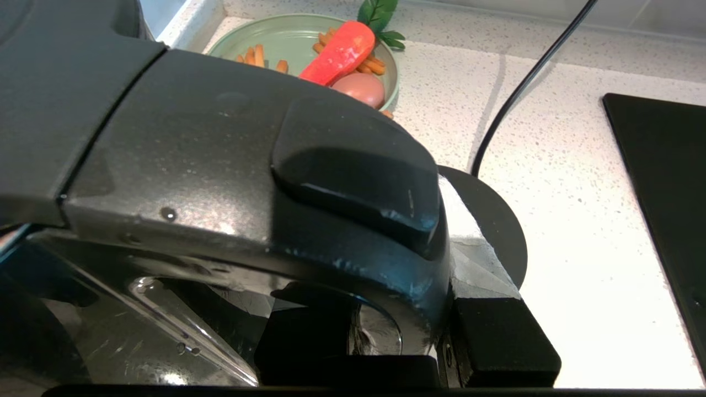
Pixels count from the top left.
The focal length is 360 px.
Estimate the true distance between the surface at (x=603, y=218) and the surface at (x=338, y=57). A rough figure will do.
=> 11 inches
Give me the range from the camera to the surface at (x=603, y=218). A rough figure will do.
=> 12 inches
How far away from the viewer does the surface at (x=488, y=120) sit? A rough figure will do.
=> 15 inches
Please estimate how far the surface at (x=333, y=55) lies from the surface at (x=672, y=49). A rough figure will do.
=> 16 inches
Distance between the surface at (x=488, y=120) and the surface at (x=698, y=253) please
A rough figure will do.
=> 8 inches
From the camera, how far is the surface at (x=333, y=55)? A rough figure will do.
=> 14 inches
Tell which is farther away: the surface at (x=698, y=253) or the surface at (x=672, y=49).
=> The surface at (x=672, y=49)
